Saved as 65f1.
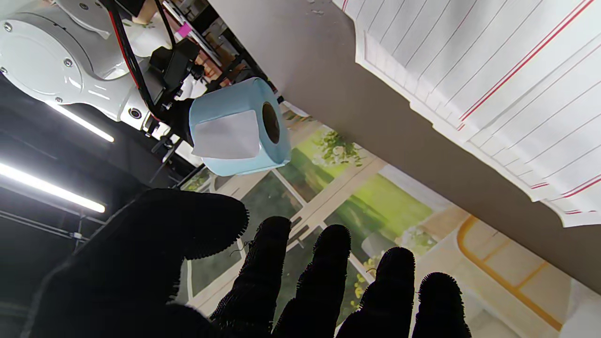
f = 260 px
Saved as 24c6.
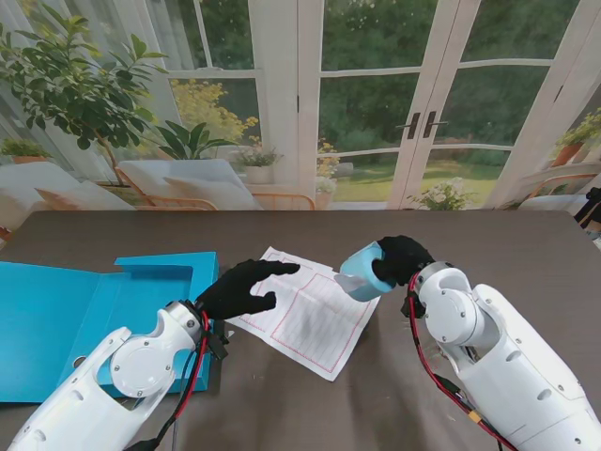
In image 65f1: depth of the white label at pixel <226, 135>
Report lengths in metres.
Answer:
Around 0.268 meters
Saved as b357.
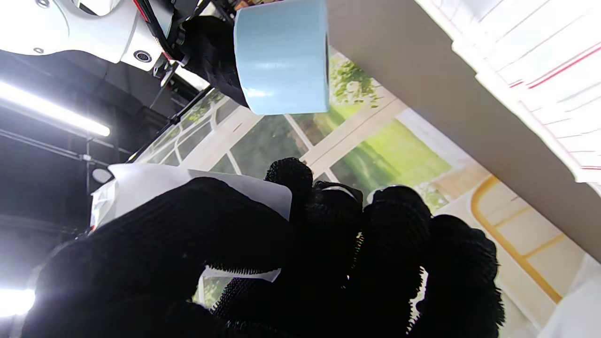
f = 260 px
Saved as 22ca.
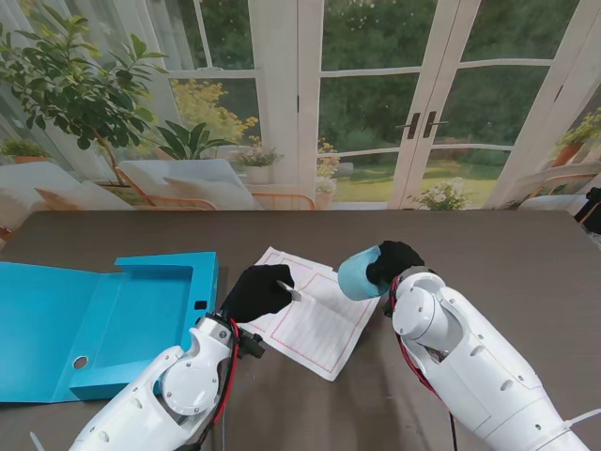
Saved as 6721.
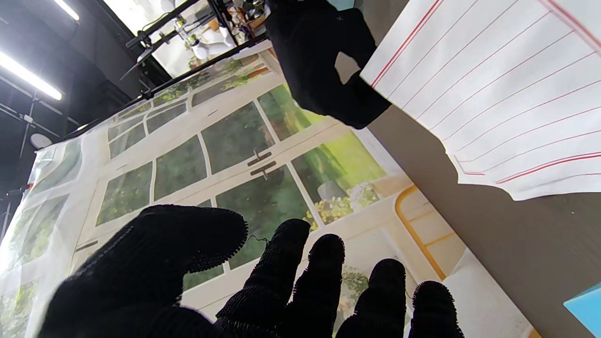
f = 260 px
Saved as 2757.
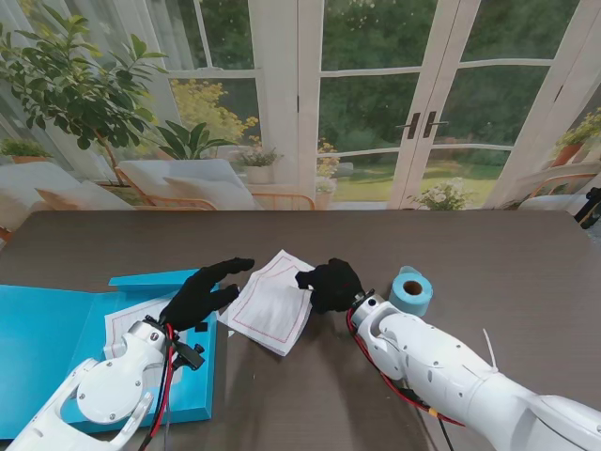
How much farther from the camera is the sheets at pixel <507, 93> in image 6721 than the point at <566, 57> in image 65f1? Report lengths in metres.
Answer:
0.052 meters
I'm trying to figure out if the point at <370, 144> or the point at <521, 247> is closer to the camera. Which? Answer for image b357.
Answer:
The point at <521, 247>
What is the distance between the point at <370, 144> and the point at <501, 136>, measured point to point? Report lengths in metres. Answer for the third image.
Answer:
Around 0.264 meters
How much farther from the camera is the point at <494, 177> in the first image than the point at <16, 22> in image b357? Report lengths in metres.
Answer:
0.162 meters
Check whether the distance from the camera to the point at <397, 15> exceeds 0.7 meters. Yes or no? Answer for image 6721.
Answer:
No
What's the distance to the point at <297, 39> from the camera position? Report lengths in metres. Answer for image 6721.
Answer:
Around 0.228 meters
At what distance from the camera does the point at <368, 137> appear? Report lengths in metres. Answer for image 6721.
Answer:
Around 0.645 meters
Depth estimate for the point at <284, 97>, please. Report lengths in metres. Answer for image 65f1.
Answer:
Around 1.070 meters
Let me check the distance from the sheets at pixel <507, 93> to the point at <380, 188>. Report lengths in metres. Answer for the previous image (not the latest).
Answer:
Around 0.361 meters
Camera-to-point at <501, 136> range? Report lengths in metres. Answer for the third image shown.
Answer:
Around 0.311 meters
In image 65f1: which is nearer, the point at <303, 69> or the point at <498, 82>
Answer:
The point at <498, 82>
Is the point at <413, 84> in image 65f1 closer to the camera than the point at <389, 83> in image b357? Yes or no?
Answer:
Yes
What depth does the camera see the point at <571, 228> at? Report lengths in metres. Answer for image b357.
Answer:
Around 0.321 meters
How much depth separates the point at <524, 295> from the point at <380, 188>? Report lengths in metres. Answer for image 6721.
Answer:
Around 0.199 meters
